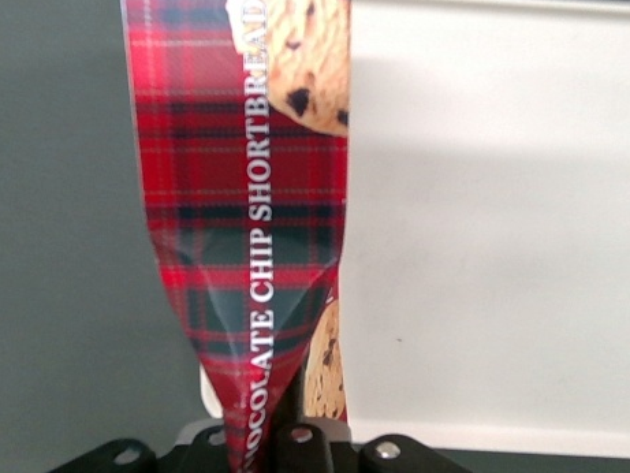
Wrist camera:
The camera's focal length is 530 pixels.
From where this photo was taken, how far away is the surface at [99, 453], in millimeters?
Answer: Its depth is about 112 millimeters.
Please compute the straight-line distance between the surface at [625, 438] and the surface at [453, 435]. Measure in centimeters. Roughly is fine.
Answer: That's roughly 9 centimeters.
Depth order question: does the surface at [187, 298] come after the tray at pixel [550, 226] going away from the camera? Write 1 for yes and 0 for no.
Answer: 0
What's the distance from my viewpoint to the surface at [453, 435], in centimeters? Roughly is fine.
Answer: I'd estimate 30 centimeters.
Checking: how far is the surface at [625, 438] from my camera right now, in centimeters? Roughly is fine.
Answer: The depth is 30 centimeters.
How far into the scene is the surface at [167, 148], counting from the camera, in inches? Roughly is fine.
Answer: About 4 inches.
